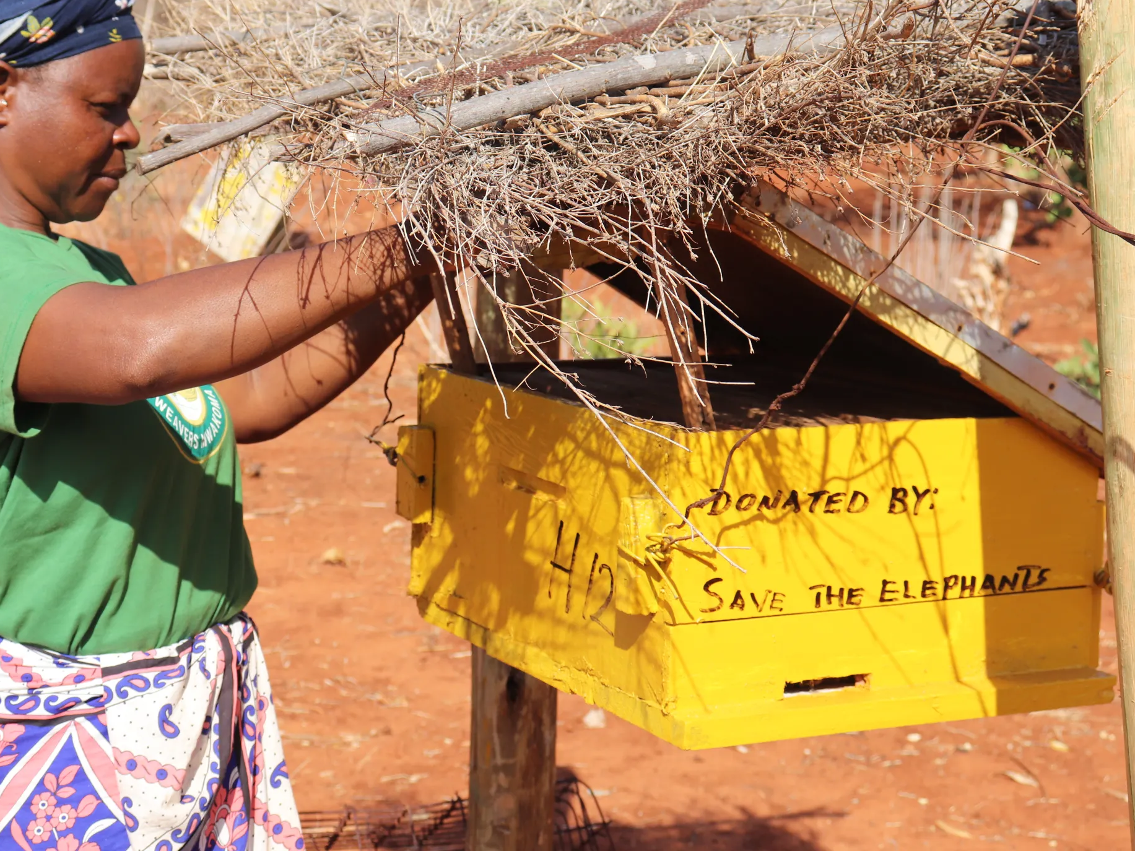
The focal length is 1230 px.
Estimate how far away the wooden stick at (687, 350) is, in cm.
165.2
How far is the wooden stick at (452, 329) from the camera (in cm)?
218.9
